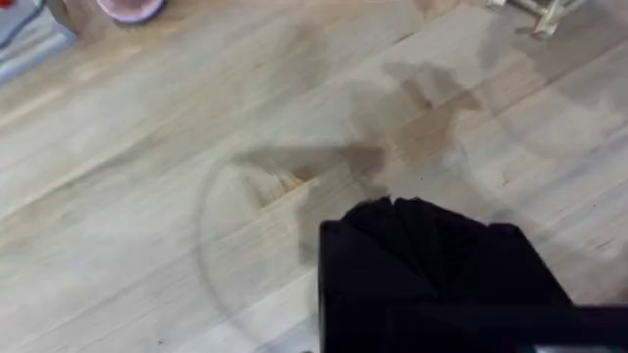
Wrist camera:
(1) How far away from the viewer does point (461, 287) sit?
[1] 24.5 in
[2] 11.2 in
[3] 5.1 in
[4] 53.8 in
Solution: 3
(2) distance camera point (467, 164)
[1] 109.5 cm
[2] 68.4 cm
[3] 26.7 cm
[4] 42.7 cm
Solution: 4
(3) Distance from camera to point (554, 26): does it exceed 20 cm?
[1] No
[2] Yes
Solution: 2
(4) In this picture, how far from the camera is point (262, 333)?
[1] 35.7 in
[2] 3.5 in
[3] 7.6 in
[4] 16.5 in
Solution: 4
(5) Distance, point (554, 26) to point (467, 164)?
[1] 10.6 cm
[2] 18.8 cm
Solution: 2
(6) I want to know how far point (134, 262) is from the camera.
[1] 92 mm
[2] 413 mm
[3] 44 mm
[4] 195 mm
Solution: 2
